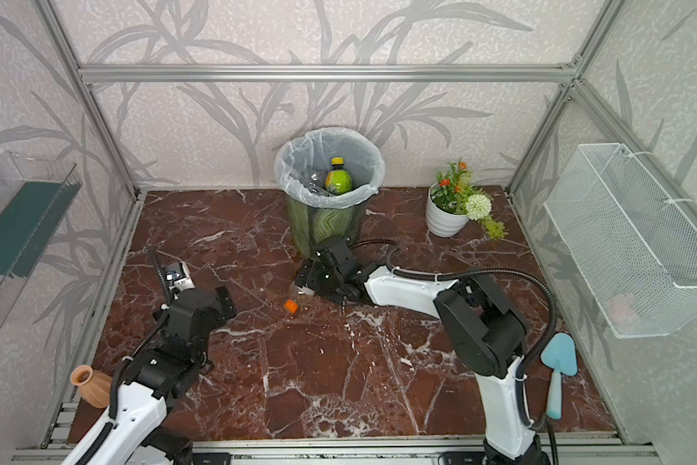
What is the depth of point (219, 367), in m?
0.888
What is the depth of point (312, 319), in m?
0.959
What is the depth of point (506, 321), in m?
0.554
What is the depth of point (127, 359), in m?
0.592
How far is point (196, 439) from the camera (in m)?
0.793
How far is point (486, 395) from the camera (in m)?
0.607
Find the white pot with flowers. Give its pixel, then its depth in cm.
(454, 199), 102.9 cm
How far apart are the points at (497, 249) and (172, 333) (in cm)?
87.8
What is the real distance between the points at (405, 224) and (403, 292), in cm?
53.5
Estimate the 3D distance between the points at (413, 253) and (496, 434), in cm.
51.6
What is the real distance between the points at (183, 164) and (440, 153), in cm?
76.9
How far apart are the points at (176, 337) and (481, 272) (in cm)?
45.7
